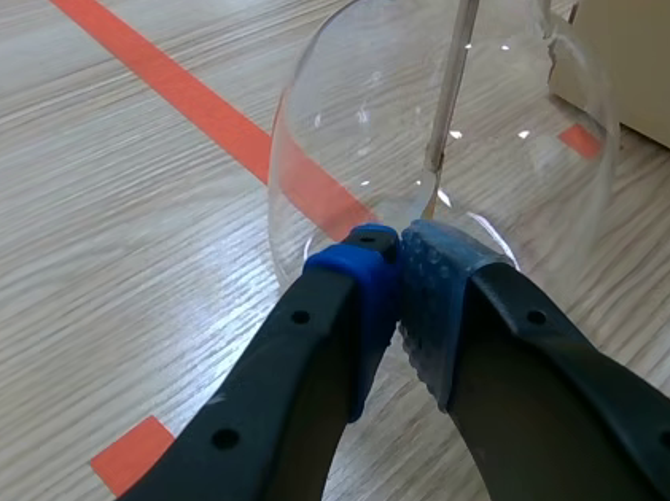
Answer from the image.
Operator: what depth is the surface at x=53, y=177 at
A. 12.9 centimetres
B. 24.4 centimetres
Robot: B
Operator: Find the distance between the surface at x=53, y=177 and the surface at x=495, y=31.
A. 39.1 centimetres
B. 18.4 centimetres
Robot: B
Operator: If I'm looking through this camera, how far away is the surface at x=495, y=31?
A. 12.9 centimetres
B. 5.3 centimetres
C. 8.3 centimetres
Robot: A
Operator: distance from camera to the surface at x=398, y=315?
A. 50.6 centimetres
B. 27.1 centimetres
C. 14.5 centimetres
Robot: C
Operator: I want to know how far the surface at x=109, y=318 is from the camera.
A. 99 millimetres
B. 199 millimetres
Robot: B
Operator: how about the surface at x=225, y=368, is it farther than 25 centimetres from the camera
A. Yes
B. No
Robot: B
